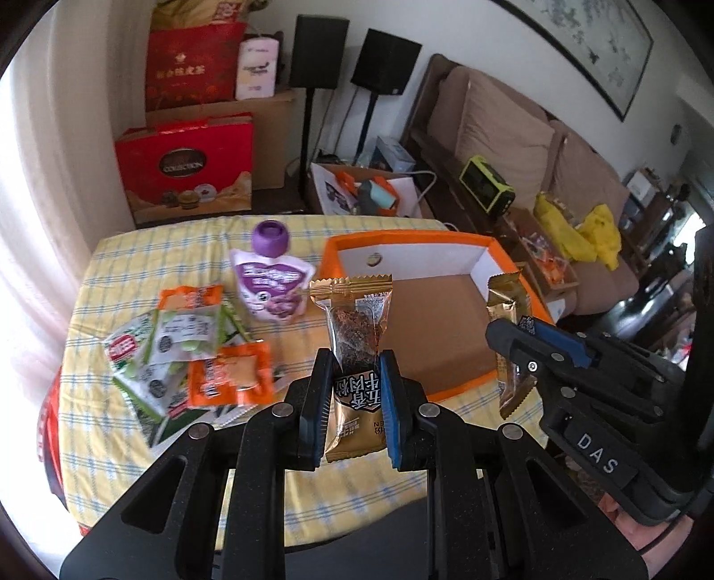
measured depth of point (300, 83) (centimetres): 58.9
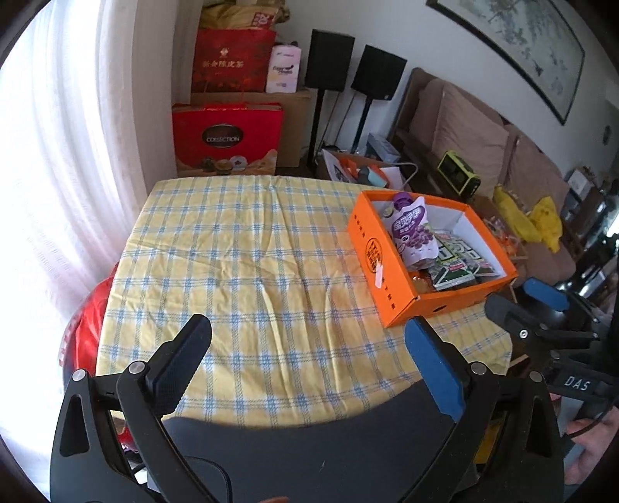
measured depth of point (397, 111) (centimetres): 100.2
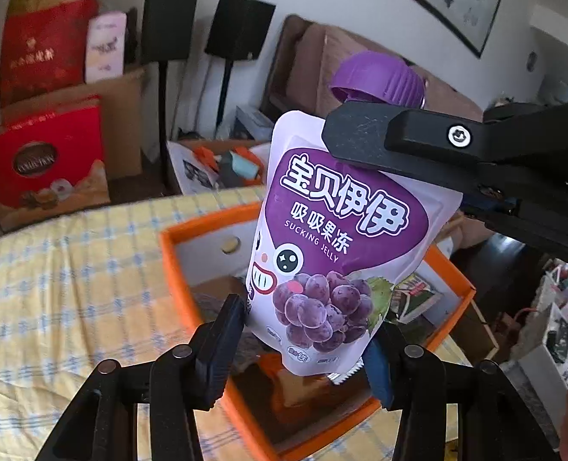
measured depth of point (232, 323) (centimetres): 9.5
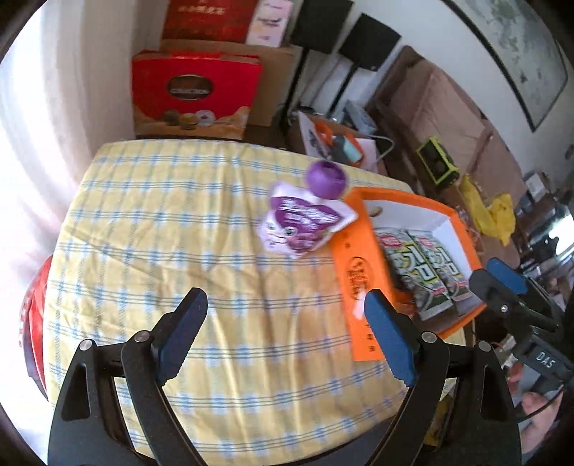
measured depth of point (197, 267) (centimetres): 20.3
